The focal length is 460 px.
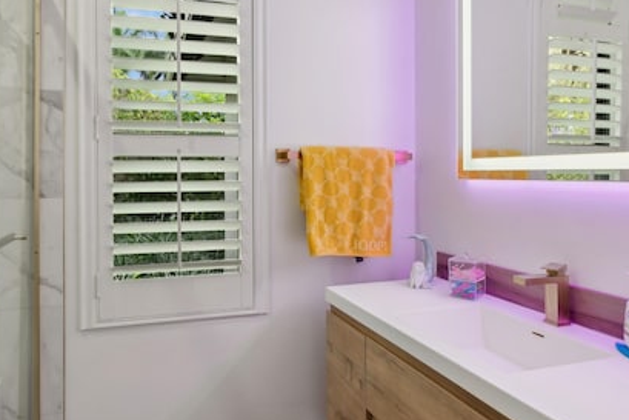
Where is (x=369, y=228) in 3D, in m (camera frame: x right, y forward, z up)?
(0.20, 1.78, -0.06)

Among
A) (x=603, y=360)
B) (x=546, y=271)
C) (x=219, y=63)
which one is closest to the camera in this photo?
(x=603, y=360)

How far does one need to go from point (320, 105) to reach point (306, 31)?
295mm

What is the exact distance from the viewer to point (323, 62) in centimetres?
180

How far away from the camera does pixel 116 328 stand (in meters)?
1.60

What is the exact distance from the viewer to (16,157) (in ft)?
4.14

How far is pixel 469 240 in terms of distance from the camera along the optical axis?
5.55 ft

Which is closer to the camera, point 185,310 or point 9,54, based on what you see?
point 9,54

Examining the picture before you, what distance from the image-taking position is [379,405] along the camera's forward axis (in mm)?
1329

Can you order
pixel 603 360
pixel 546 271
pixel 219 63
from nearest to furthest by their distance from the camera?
pixel 603 360 → pixel 546 271 → pixel 219 63

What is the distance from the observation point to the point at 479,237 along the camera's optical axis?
164cm

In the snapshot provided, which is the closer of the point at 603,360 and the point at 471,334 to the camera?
the point at 603,360

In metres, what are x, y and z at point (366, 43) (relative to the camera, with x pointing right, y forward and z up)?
(0.21, 1.86, 0.69)

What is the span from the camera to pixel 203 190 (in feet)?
5.39

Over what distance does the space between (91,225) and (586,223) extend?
1505 millimetres

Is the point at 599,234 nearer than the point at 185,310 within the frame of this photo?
Yes

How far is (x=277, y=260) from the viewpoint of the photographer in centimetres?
180

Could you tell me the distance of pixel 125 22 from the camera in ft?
4.96

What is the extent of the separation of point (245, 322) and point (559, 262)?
1071mm

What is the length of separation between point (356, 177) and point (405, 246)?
43 centimetres

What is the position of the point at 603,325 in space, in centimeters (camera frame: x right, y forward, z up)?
(71, 123, -28)

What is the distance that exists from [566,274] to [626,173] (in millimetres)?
313

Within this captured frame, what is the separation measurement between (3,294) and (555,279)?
149cm
